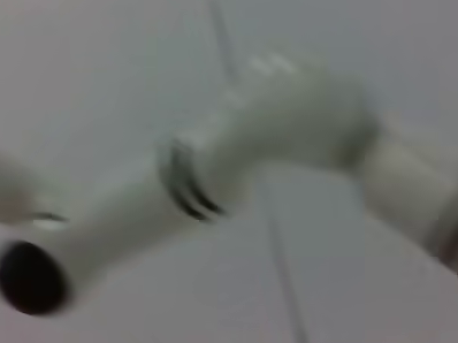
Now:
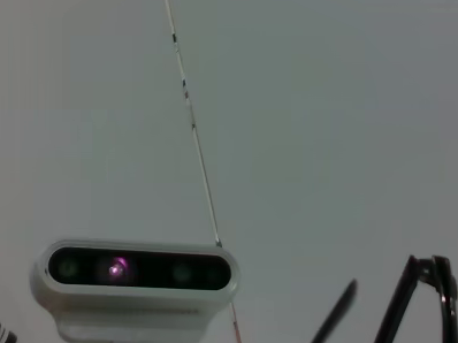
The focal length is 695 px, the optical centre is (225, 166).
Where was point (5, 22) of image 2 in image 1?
[123, 147]
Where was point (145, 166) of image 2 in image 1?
[243, 257]
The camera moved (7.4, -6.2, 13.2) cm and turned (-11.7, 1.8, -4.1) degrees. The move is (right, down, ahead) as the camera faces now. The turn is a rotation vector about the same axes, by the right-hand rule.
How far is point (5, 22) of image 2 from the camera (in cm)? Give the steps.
In image 1: (123, 147)
Lens distortion: small
With the camera's turn undone = (123, 147) rotated by (11.7, -1.8, 4.1) degrees = (104, -7)
Parallax in x = 104 − 5 = 99 px
Pixels from centre = 104 − 225 = -121 px
Depth = (focal length × move right − pixels from centre × move ahead) ÷ parallax = (695 × 7.4 − (-121) × 13.2) ÷ 99 = (5143 − (-1597.2)) ÷ 99 = 6740.2 ÷ 99 = 68.1 cm
